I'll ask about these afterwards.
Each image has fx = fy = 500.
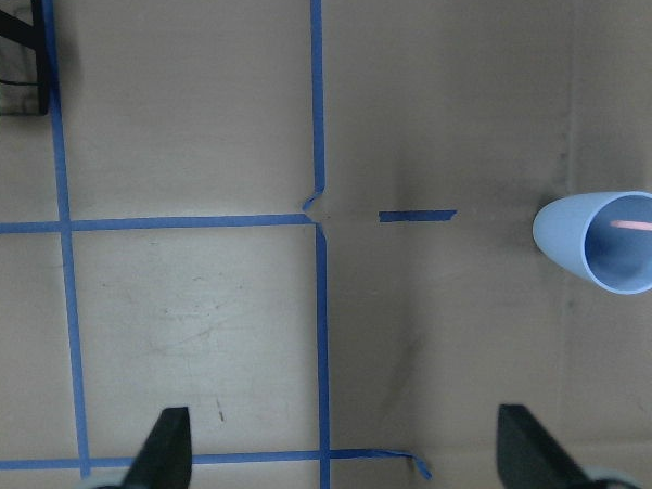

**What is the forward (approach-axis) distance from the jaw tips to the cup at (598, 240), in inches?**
12.1

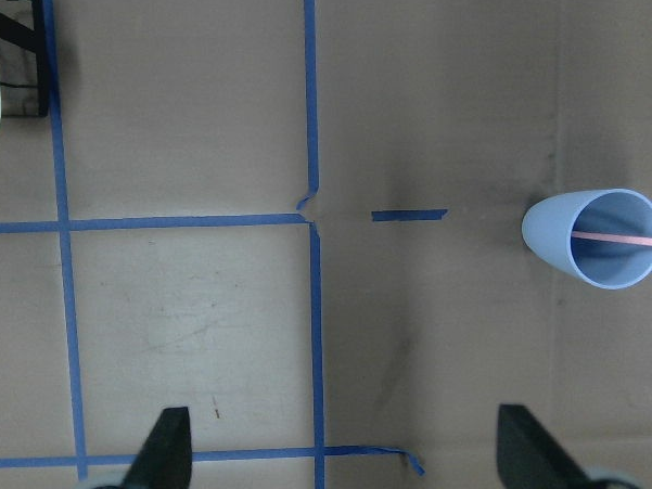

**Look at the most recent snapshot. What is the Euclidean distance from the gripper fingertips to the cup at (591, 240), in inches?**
15.8

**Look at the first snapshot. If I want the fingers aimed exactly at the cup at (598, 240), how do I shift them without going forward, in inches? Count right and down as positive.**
[10.1, -0.6]

